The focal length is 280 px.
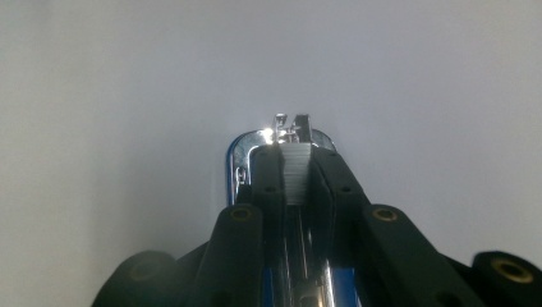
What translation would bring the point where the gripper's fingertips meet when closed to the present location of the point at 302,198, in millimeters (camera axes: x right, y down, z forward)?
(2, 9, -20)

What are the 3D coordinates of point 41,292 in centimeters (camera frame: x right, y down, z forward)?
(-10.1, 6.1, 12.2)

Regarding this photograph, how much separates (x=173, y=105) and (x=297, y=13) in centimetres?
10.3

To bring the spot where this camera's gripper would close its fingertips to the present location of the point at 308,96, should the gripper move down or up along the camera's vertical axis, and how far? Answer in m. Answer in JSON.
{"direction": "up", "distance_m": 0.040}

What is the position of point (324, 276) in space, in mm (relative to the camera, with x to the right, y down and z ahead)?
(16, 38, 85)

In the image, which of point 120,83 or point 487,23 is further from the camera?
point 487,23

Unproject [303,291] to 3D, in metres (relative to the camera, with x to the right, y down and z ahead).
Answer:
(0.010, 0.042, 0.084)

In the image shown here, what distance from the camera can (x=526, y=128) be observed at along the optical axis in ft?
0.560

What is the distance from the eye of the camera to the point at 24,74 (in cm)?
15.5

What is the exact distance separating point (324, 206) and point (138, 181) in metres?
0.103

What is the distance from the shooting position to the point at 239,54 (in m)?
0.171

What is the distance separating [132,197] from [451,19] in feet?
0.775

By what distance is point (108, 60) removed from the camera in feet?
0.531

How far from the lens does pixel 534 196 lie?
156mm

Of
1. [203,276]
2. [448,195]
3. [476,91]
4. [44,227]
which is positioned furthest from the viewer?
[476,91]

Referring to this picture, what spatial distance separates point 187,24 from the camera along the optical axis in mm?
175

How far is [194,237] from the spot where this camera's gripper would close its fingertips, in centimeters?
6.1

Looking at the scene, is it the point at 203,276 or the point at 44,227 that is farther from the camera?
the point at 44,227

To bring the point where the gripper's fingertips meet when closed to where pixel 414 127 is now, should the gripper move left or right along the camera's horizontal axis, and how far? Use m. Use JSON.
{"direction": "right", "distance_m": 0.077}

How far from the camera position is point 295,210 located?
0.092 m

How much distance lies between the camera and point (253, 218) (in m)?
0.068

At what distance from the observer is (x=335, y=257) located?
0.075 m

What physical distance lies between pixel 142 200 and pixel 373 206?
11.3 cm

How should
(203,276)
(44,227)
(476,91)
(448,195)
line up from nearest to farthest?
(203,276), (44,227), (448,195), (476,91)

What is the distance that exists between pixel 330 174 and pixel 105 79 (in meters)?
0.144

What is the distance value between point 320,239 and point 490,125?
0.155 metres

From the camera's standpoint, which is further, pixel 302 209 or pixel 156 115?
pixel 156 115
